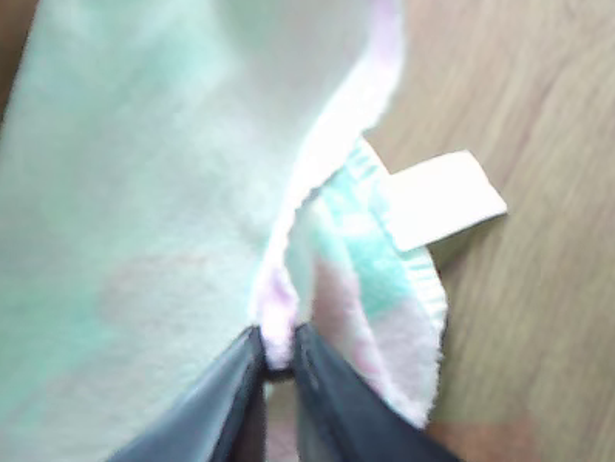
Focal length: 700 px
Please report the distance between the lens and the spot at [458, 450].
Answer:
It's roughly 258 millimetres from the lens.
Find the distance between the spot at [50, 144] and the camera.
Answer:
That's 302 millimetres.
Do you think the spot at [36, 0] or the spot at [337, 427] is closer to the camera?
Answer:
The spot at [337, 427] is in front.
Can you tell how far the spot at [195, 255] is from the camera?
Answer:
Approximately 282 millimetres.
From the camera's point of view, is the spot at [334, 425] or the spot at [402, 133] farther away?
Answer:
the spot at [402, 133]
How far from the spot at [36, 0] is the spot at [334, 425]?
Answer:
The distance is about 316 millimetres.
How far is the spot at [458, 450] to the spot at [402, 133]?
Answer:
Somewhere around 127 millimetres.
